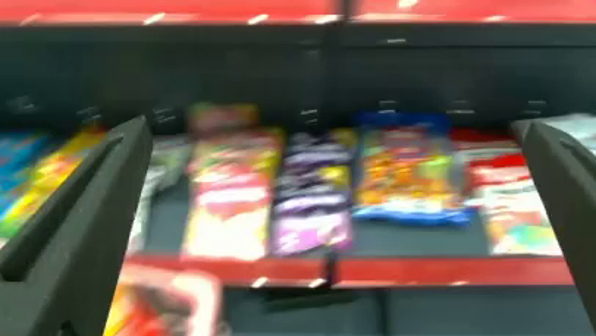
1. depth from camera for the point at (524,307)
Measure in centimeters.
About 106.6 centimeters
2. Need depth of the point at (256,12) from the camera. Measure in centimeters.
About 41.4 centimeters
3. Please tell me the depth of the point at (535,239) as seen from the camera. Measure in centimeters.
About 68.2 centimeters
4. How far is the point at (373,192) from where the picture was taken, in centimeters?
About 72.5 centimeters
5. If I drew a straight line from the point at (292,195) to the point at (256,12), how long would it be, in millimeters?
About 381 millimeters
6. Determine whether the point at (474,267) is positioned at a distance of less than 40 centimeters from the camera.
No
